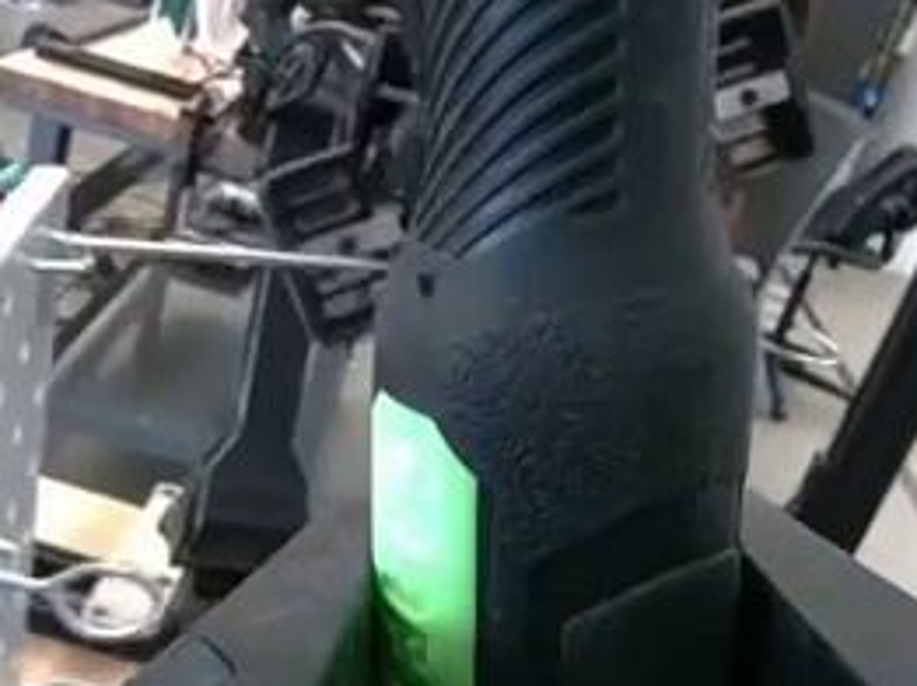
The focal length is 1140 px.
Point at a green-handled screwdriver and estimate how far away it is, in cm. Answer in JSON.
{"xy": [565, 327], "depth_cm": 7.6}
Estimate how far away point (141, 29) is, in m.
2.260
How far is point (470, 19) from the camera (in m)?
0.076
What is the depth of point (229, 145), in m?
1.977
